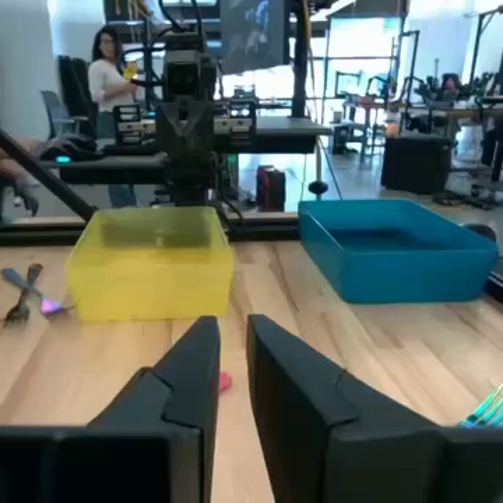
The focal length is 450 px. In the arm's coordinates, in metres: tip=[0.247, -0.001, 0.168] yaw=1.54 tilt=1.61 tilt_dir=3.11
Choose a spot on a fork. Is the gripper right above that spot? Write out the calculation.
Fork: pixel (499, 411)
Where the gripper would land: below the image
Error right in the image: about 0.225 m
Error up in the image: about 0.193 m
Image right, in the arm's axes = (cos(yaw), sin(yaw)) = (cos(1.54), sin(1.54)) = (0.031, 1.000)
Image up, in the arm's axes = (-sin(yaw), cos(yaw)) = (-1.000, 0.031)
Move = error right * image right + error up * image up = 0.225 * (0.031, 1.000) + 0.193 * (-1.000, 0.031) = (-0.186, 0.231) m
Target = tip + move = (0.247, -0.001) + (-0.186, 0.231) = (0.061, 0.230) m
Distance to move = sqrt((-0.186)^2 + 0.231^2) = 0.297 m
Lined up (within 0.02 m)? 0.297 >= 0.02, so no
